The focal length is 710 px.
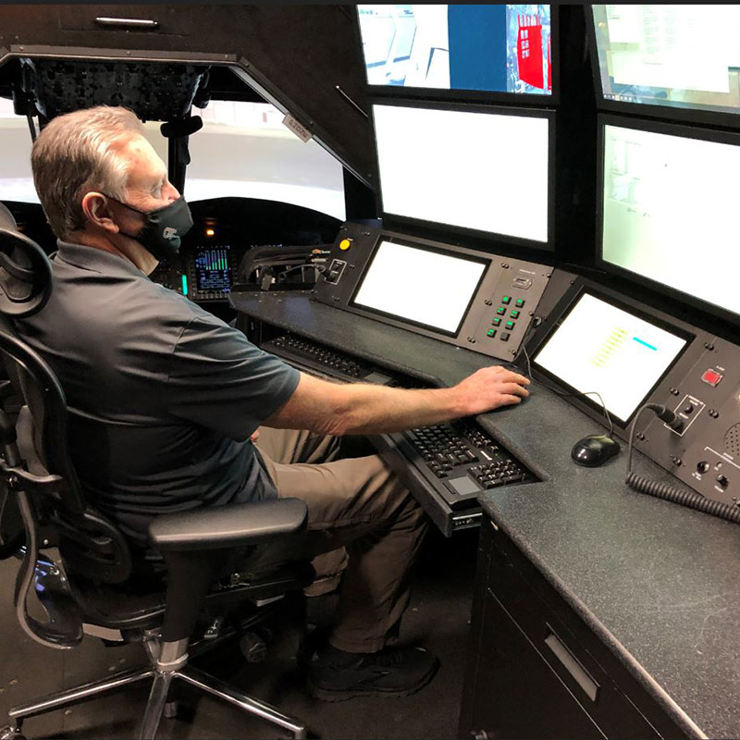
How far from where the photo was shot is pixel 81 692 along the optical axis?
1.51m

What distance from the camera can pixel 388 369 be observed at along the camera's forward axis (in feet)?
5.79

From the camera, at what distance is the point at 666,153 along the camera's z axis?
4.34 feet

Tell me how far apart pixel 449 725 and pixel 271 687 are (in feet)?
1.41

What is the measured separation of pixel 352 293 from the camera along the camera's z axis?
2.06 meters

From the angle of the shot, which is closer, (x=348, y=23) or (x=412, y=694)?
(x=412, y=694)

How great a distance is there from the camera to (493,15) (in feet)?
5.34

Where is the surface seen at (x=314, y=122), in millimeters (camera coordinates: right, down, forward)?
(-174, -782, 2230)

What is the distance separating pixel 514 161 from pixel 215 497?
1.05 m

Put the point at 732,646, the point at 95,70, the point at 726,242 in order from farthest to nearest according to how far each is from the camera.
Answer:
1. the point at 95,70
2. the point at 726,242
3. the point at 732,646

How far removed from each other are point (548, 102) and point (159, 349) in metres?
1.02

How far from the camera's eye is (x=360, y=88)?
2223 mm

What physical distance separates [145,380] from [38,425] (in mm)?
175

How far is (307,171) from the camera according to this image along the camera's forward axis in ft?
11.4

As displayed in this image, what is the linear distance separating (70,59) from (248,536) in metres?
1.55

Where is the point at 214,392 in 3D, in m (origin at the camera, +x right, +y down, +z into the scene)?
(-0.26, 0.04, 1.18)

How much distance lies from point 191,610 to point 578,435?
793mm

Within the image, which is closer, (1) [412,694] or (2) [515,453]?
(2) [515,453]

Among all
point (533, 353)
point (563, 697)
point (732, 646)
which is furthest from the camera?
point (533, 353)

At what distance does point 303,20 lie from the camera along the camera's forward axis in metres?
2.13

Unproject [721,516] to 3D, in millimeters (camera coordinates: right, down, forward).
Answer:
(557, 232, 1116)

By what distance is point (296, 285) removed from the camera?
227 centimetres

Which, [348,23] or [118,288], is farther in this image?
[348,23]
